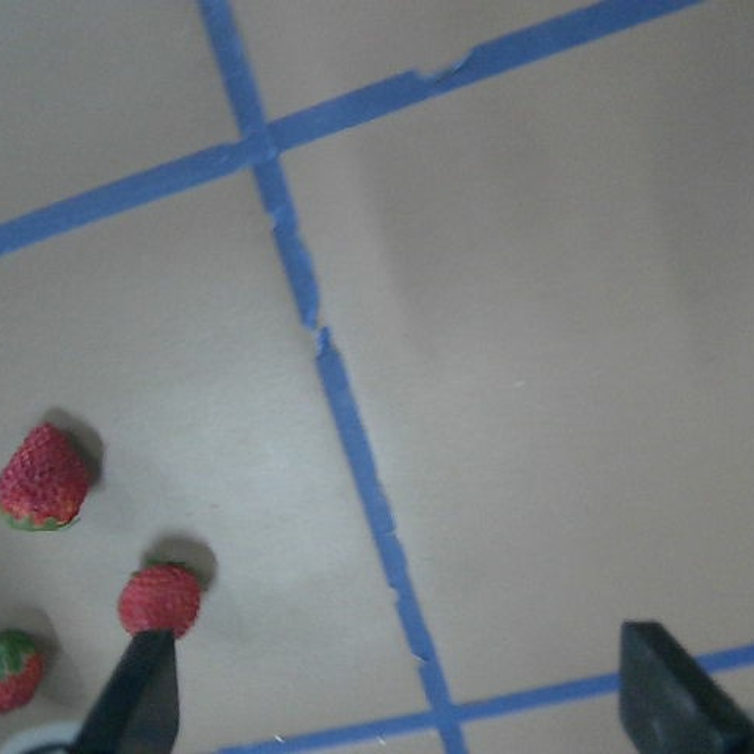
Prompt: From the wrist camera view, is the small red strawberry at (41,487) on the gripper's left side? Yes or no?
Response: yes

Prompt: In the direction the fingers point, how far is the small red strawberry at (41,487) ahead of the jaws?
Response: About 9 centimeters, forward only.

